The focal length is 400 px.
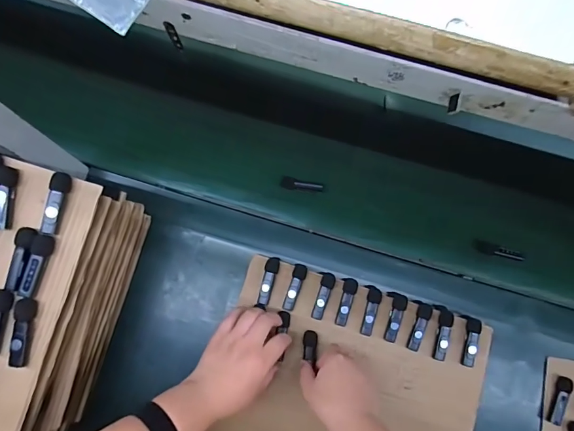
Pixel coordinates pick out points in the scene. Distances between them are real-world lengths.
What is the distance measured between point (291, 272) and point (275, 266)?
0.083 feet

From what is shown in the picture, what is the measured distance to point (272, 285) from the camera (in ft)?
1.82

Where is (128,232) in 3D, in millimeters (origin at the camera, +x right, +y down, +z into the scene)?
(-209, 22, 521)

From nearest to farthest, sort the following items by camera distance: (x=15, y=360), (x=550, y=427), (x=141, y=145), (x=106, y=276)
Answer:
(x=15, y=360) < (x=106, y=276) < (x=550, y=427) < (x=141, y=145)

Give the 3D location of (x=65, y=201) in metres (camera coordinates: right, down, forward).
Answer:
(-0.234, -0.015, 0.418)

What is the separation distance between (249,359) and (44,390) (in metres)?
0.22

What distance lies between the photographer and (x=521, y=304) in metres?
0.60

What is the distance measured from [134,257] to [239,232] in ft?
0.51

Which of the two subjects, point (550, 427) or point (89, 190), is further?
point (550, 427)

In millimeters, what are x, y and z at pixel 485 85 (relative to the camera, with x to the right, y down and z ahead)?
(93, -61, 185)

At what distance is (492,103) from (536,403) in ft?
1.78

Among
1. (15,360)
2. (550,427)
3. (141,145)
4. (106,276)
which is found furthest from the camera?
(141,145)

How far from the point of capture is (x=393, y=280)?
1.959ft

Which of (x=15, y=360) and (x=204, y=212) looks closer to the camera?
(x=15, y=360)

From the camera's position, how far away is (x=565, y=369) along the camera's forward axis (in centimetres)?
60.3

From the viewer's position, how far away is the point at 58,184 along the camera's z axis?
0.41 metres

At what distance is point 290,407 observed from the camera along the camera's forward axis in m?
0.53

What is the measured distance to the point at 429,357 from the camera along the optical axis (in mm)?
538

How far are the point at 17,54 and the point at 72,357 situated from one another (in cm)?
40.1

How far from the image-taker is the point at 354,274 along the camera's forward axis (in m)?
0.60

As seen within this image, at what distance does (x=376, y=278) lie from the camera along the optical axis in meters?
0.59

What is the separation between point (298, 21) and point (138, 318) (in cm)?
51.2

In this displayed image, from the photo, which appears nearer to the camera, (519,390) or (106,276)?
(106,276)
